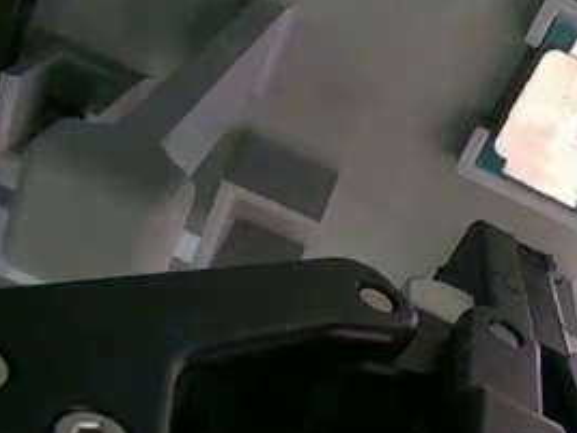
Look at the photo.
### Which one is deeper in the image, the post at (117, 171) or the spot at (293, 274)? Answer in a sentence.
Comparing the spot at (293, 274) with the post at (117, 171), the object at greater depth is the post at (117, 171).

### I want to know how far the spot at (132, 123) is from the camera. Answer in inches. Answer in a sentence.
Relative to the camera, the spot at (132, 123) sits at a depth of 7.1 inches.

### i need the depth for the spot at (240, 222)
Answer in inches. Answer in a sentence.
The distance between the lens and the spot at (240, 222) is 11.5 inches.

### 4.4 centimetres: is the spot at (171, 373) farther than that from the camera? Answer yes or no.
yes

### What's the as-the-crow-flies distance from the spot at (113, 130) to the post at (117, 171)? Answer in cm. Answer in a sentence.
The direct distance between the spot at (113, 130) and the post at (117, 171) works out to 1.3 centimetres.

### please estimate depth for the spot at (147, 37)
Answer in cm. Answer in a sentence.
The spot at (147, 37) has a depth from the camera of 29.6 centimetres.

